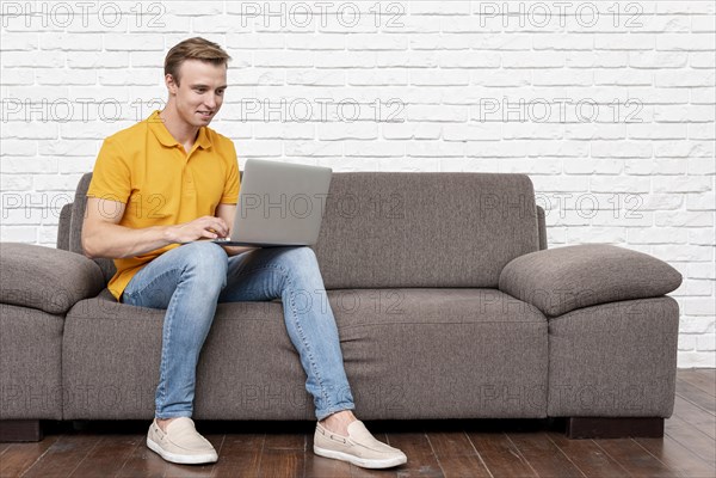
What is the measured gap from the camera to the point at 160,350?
2596 mm

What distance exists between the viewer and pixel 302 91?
3.69 m

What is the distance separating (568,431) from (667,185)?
4.88 ft

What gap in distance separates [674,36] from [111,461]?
2.75 metres

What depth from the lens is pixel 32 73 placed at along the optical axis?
3627mm

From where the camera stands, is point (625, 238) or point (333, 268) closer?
point (333, 268)

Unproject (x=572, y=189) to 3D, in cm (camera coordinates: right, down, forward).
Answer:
(87, -20, 377)

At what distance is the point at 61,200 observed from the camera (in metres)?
3.64

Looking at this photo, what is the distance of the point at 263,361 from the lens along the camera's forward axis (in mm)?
2625

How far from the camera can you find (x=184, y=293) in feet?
8.11

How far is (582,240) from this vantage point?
3793mm

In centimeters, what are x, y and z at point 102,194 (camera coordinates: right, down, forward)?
(-72, -13, 262)

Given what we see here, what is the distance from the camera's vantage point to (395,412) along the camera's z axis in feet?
8.74

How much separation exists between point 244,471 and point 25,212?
71.4 inches

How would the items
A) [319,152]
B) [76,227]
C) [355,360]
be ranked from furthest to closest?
[319,152] → [76,227] → [355,360]

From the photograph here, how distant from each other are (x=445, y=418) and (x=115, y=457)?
0.96 metres

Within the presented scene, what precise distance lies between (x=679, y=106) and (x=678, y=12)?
1.25 feet

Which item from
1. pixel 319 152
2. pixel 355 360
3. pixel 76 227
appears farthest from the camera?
pixel 319 152

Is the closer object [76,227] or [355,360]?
[355,360]

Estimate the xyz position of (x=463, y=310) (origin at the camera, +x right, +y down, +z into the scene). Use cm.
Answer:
(31, 21, 269)

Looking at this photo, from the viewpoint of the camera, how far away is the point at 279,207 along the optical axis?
8.10 feet

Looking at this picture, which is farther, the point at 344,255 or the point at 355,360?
the point at 344,255

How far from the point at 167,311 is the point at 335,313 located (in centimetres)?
49
